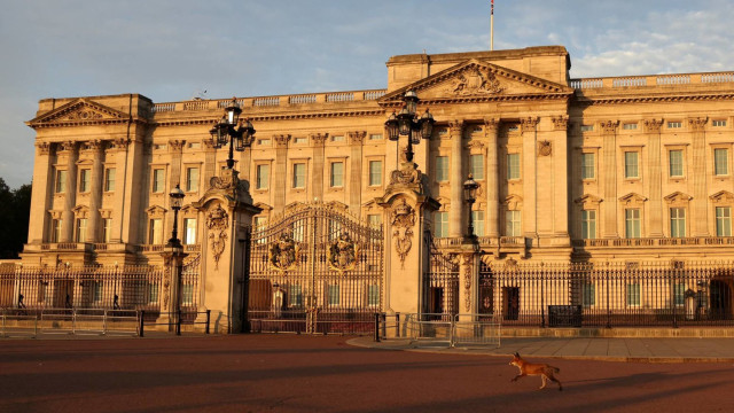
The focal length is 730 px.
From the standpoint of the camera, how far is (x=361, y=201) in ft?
190

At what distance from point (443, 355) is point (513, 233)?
37144 mm

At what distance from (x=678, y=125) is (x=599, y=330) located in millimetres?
31771

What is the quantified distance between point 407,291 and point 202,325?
7.40 m

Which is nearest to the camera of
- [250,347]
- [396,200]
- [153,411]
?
[153,411]

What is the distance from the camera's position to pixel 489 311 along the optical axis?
41344 mm

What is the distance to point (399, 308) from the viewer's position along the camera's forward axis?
22.5 meters

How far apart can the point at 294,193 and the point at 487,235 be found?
1642cm

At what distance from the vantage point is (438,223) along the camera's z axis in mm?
56219

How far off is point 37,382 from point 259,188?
49.3 m

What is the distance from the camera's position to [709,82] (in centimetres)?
5284

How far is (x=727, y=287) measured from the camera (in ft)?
159

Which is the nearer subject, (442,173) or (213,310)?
(213,310)

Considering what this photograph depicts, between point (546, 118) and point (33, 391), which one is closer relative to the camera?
point (33, 391)

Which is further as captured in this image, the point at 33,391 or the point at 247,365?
the point at 247,365

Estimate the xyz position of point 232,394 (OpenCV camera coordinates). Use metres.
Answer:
(-2.00, 2.78, 10.87)

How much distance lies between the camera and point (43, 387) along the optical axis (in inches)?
446

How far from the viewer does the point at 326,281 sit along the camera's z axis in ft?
87.3

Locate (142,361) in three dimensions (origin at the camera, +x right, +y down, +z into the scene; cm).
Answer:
(-466, 323, 1525)

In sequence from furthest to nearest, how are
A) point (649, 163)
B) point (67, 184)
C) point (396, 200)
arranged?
1. point (67, 184)
2. point (649, 163)
3. point (396, 200)

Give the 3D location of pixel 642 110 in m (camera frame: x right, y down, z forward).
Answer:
(20.24, -7.03, 53.78)

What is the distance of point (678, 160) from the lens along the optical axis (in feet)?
174

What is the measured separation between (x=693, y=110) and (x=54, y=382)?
51.1 meters
